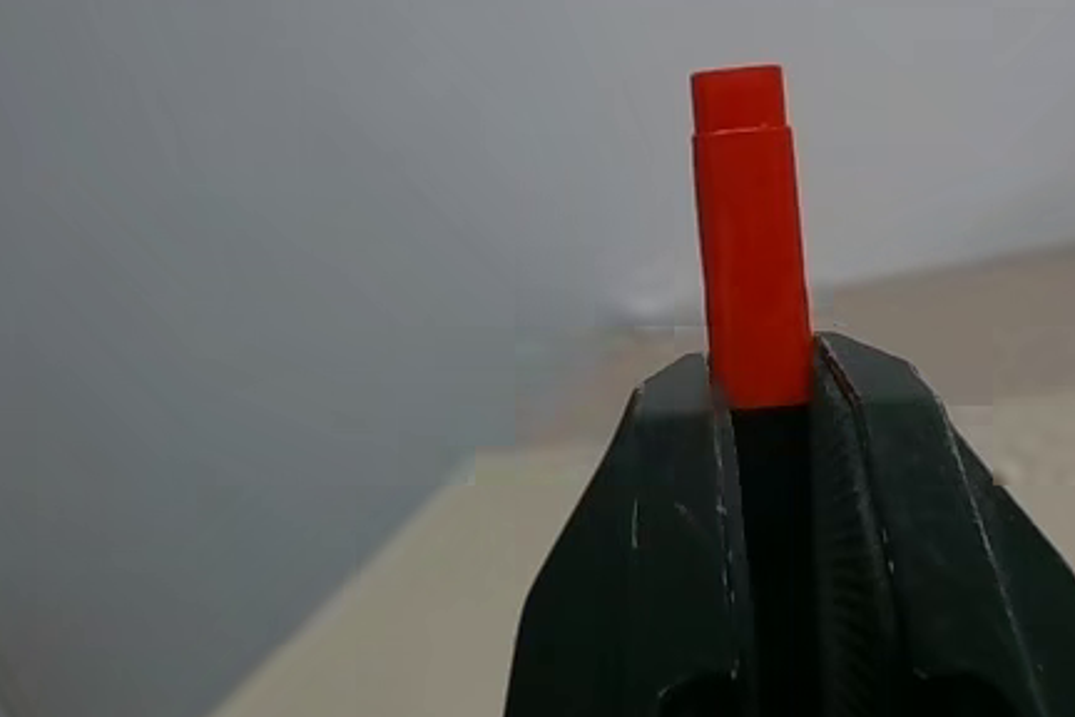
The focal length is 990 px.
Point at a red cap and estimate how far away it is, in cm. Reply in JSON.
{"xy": [747, 222], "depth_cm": 9.4}
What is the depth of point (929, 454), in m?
0.072
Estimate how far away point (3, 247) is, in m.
0.874
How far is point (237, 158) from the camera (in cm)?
78.4
